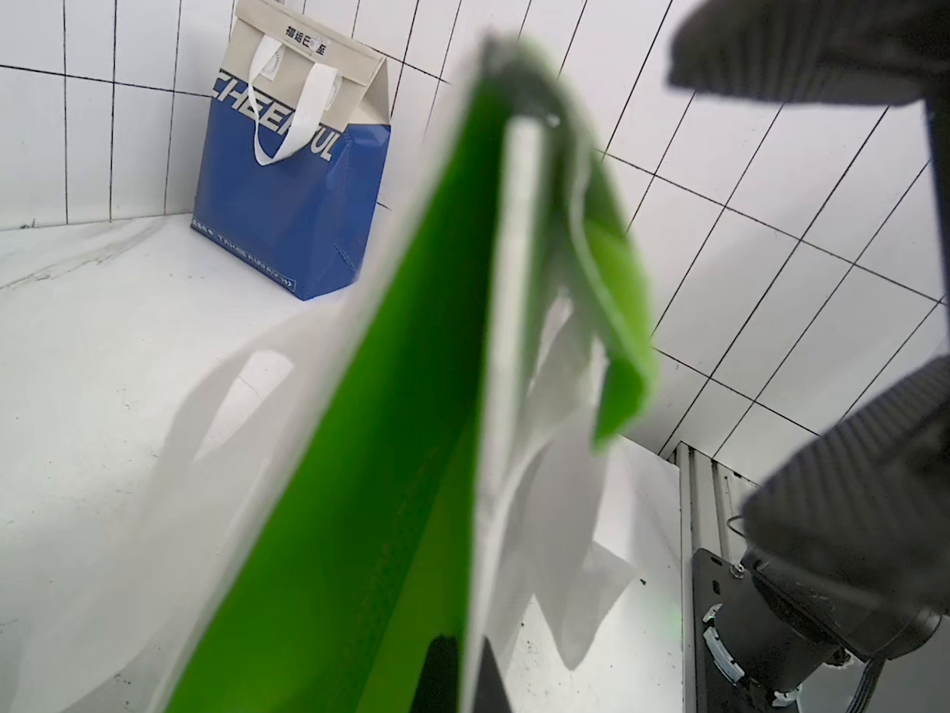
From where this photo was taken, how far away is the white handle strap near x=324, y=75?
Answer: approx. 52.6 cm
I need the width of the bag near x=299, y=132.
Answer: approx. 20.8 cm
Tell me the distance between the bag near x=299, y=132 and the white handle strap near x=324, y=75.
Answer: approx. 5.9 cm
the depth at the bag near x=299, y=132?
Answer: approx. 53.9 cm
